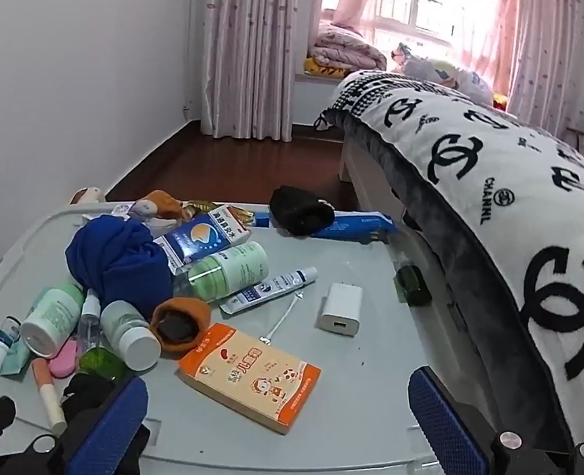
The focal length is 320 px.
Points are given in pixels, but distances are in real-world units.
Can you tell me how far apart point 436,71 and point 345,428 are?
7.517 feet

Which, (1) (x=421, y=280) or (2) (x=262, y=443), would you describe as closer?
(2) (x=262, y=443)

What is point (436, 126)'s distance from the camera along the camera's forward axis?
0.484 meters

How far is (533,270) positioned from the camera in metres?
0.226

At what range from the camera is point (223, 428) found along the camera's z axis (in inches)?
8.53

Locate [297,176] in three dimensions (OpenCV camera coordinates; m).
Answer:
(0.029, -0.307, 1.615)

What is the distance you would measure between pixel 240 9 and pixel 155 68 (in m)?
0.654

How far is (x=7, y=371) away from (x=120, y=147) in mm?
1163

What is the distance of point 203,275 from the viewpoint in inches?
12.28

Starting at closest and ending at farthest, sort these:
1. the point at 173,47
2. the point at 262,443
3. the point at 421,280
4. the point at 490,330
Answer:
the point at 262,443 < the point at 490,330 < the point at 421,280 < the point at 173,47

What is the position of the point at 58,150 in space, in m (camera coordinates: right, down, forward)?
(-0.691, -0.291, 0.767)

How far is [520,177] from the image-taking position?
30.1 cm

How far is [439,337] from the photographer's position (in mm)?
314

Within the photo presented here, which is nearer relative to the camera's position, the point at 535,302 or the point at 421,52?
the point at 535,302

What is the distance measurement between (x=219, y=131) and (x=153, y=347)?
6.308 feet

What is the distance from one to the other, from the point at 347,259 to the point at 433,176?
0.172 m

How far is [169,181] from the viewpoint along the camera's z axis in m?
1.483

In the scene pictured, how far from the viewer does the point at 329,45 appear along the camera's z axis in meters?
1.797

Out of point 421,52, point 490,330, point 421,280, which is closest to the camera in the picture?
point 490,330

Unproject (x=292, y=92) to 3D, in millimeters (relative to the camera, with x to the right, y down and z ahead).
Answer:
(9, -904, 1875)

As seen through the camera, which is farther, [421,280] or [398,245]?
[398,245]

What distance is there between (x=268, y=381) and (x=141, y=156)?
4.662 feet

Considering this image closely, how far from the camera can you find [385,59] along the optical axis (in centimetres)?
187.2
